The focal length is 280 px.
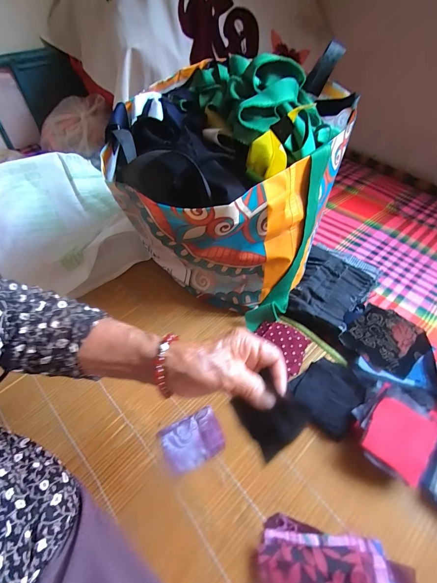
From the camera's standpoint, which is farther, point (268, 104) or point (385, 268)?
point (385, 268)

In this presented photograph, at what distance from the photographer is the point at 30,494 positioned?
277 mm

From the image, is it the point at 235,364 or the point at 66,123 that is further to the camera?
the point at 66,123

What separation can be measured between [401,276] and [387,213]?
8.68 inches

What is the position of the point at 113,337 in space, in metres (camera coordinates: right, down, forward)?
(-0.098, 0.044, 0.266)

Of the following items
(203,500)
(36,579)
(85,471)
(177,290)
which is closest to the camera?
(36,579)

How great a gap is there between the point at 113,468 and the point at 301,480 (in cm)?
24.5

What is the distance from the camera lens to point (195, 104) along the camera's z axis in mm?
433

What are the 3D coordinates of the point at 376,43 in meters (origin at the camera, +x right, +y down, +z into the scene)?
(0.666, -1.040, 1.193)

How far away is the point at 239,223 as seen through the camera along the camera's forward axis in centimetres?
33.9

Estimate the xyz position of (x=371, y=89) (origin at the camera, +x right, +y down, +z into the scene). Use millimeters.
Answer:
(753, -992, 1396)

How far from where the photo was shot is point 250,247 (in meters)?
0.383

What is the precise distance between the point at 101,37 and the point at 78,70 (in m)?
0.105

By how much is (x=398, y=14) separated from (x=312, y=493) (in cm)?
158.2

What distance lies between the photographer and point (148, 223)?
1.210ft

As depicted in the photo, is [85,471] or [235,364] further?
[85,471]

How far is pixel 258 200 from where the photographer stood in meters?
0.331

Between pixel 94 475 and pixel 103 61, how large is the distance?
1083 mm

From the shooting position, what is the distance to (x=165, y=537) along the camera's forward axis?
327mm

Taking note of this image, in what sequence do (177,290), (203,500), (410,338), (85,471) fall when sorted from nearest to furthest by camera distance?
1. (203,500)
2. (85,471)
3. (410,338)
4. (177,290)

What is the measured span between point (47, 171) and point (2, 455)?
58.9cm

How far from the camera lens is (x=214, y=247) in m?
0.374

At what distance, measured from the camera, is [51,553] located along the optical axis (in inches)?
10.05
